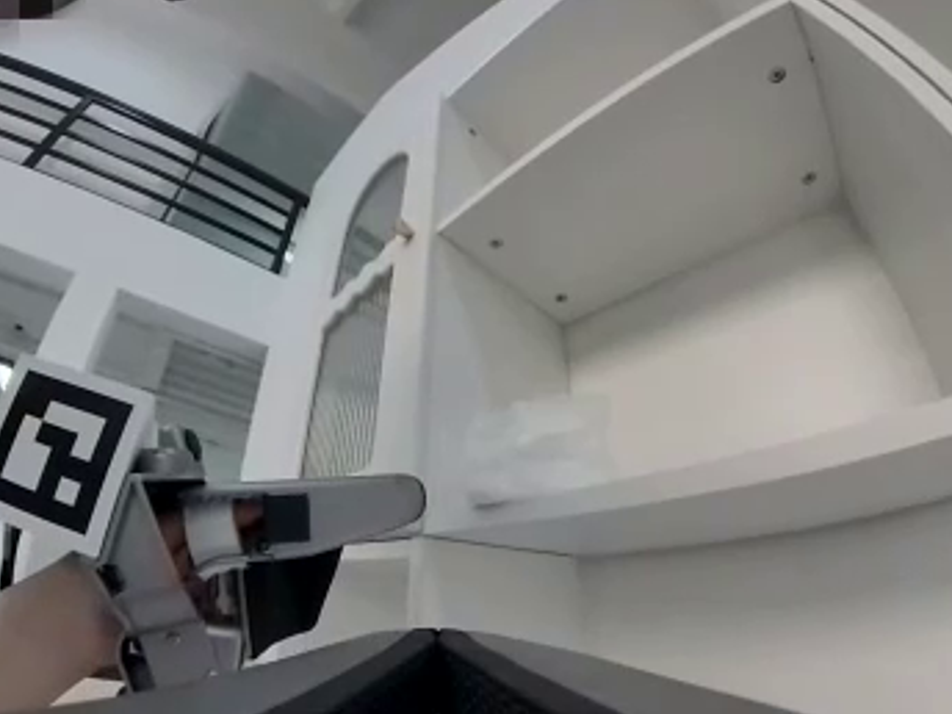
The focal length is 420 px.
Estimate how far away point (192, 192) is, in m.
2.187
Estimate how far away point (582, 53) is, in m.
0.477
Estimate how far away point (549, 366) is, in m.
0.519
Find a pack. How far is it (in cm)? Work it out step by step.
Location: (538, 441)
Opposite edges: (469, 462), (605, 435)
Span in pixels = sqrt((605 - 469)**2 + (462 - 435)**2) = 139 px
Physical span ~ 8.6 cm
Depth = focal length * physical span / span in pixels = 420 * 8.6 / 139 = 26.0 cm
